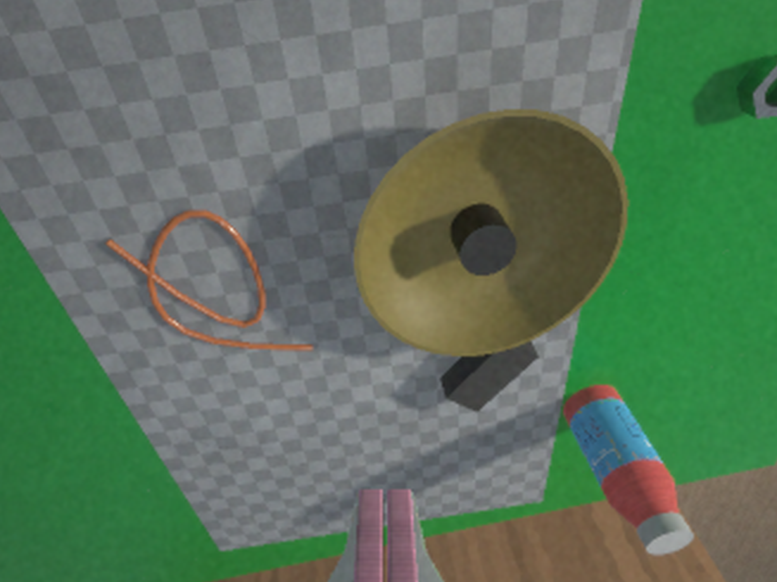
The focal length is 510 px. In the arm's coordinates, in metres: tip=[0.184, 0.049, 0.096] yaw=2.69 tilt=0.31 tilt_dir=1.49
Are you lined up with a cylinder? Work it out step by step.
Cylinder: at (483, 238)
Spot straight below the gripper: (344, 209)
Offset right in the image ~ 0.072 m
Offset up in the image ~ -0.007 m
Image right, in the arm's axes = (cos(yaw), sin(yaw)) = (cos(2.69), sin(2.69)) = (-0.900, 0.436)
Image up, in the arm's axes = (-sin(yaw), cos(yaw)) = (-0.436, -0.900)
Move = offset right * image right + offset up * image up = 0.072 * (-0.900, 0.436) + (-0.007) * (-0.436, -0.900) = (-0.062, 0.038) m
Target = tip + move = (0.184, 0.049) + (-0.062, 0.038) = (0.122, 0.087) m
Length of the move = sqrt((-0.062)**2 + 0.038**2) = 0.073 m
Lined up (within 0.02 m)? 0.073 >= 0.02, so no
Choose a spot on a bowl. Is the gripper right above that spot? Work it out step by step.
Bowl: at (540, 203)
Spot straight below the gripper: (344, 209)
Offset right in the image ~ 0.112 m
Offset up in the image ~ -0.001 m
Image right, in the arm's axes = (cos(yaw), sin(yaw)) = (cos(2.69), sin(2.69)) = (-0.900, 0.436)
Image up, in the arm's axes = (-sin(yaw), cos(yaw)) = (-0.436, -0.900)
Move = offset right * image right + offset up * image up = 0.112 * (-0.900, 0.436) + (-0.001) * (-0.436, -0.900) = (-0.100, 0.050) m
Target = tip + move = (0.184, 0.049) + (-0.100, 0.050) = (0.084, 0.099) m
Length of the move = sqrt((-0.100)**2 + 0.050**2) = 0.112 m
Lined up (within 0.02 m)? 0.112 >= 0.02, so no
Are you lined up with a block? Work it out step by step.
Block: at (485, 376)
Spot straight below the gripper: (344, 209)
Offset right in the image ~ 0.091 m
Offset up in the image ~ -0.121 m
Image right, in the arm's axes = (cos(yaw), sin(yaw)) = (cos(2.69), sin(2.69)) = (-0.900, 0.436)
Image up, in the arm's axes = (-sin(yaw), cos(yaw)) = (-0.436, -0.900)
Move = offset right * image right + offset up * image up = 0.091 * (-0.900, 0.436) + (-0.121) * (-0.436, -0.900) = (-0.029, 0.149) m
Target = tip + move = (0.184, 0.049) + (-0.029, 0.149) = (0.155, 0.198) m
Length of the move = sqrt((-0.029)**2 + 0.149**2) = 0.152 m
Lined up (within 0.02 m)? 0.152 >= 0.02, so no
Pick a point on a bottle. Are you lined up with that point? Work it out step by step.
Bottle: at (628, 466)
Spot straight below the gripper: (344, 209)
Offset right in the image ~ 0.182 m
Offset up in the image ~ -0.165 m
Image right, in the arm's axes = (cos(yaw), sin(yaw)) = (cos(2.69), sin(2.69)) = (-0.900, 0.436)
Image up, in the arm's axes = (-sin(yaw), cos(yaw)) = (-0.436, -0.900)
Move = offset right * image right + offset up * image up = 0.182 * (-0.900, 0.436) + (-0.165) * (-0.436, -0.900) = (-0.092, 0.228) m
Target = tip + move = (0.184, 0.049) + (-0.092, 0.228) = (0.092, 0.277) m
Length of the move = sqrt((-0.092)**2 + 0.228**2) = 0.246 m
Lined up (within 0.02 m)? 0.246 >= 0.02, so no
